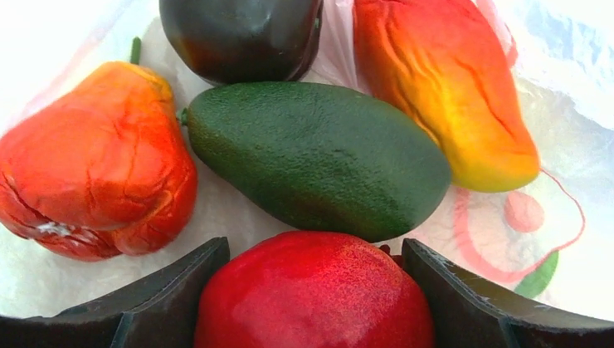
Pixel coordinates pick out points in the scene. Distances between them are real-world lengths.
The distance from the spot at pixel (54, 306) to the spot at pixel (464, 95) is 17.1 centimetres.
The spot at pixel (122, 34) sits 16.6 centimetres from the camera.
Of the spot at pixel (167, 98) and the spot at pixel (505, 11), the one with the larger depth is the spot at pixel (505, 11).
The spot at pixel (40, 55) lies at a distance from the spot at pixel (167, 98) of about 7.1 centimetres.
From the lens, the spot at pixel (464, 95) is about 12.6 centimetres away.
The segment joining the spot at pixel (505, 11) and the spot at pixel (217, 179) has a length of 17.8 centimetres.
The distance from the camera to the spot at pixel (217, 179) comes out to 15.4 centimetres.
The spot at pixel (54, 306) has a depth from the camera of 13.8 centimetres.
